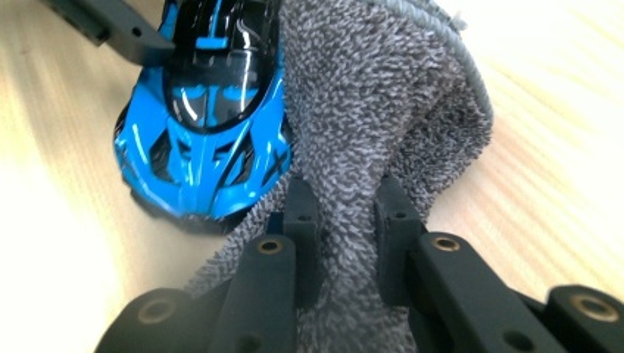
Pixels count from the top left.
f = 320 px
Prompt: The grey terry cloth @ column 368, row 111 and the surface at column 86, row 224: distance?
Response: 12.1 cm

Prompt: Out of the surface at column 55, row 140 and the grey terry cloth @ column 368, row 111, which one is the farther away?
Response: The surface at column 55, row 140

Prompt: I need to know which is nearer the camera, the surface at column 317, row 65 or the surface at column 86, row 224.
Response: The surface at column 317, row 65

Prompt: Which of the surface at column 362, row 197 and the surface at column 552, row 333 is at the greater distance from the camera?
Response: The surface at column 362, row 197

